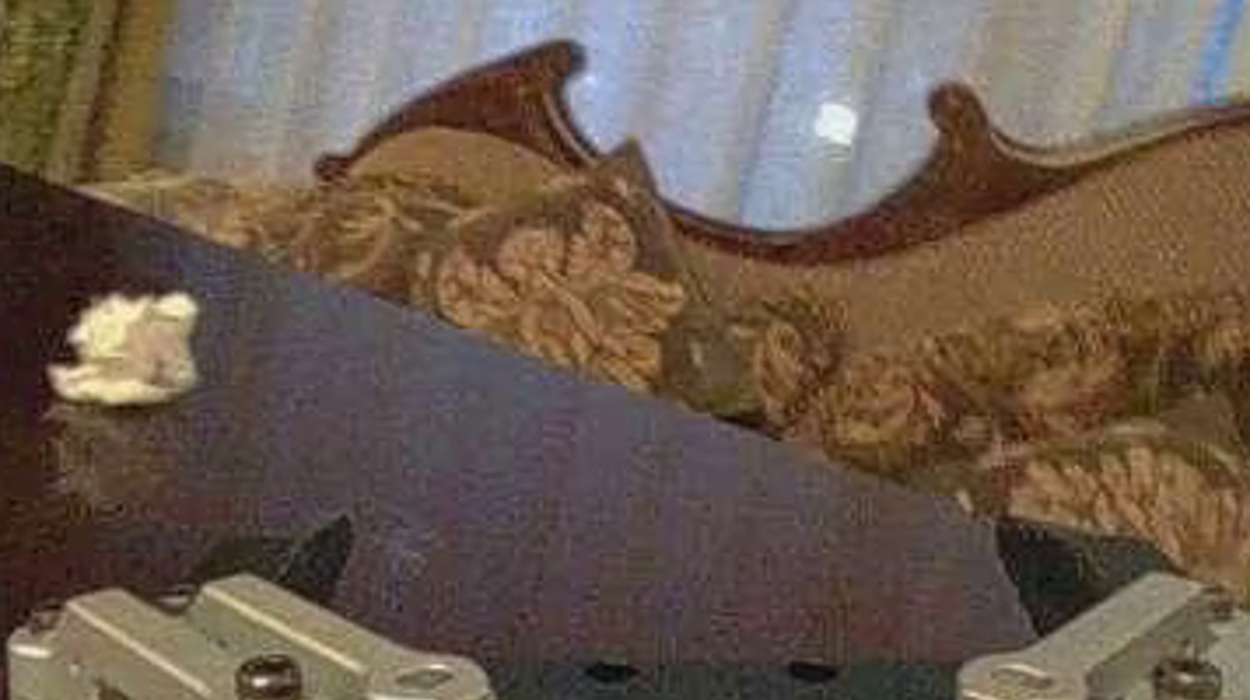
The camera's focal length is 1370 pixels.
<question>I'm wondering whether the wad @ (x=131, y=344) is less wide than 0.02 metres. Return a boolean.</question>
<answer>False</answer>
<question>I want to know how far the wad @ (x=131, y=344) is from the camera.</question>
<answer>456 millimetres.</answer>
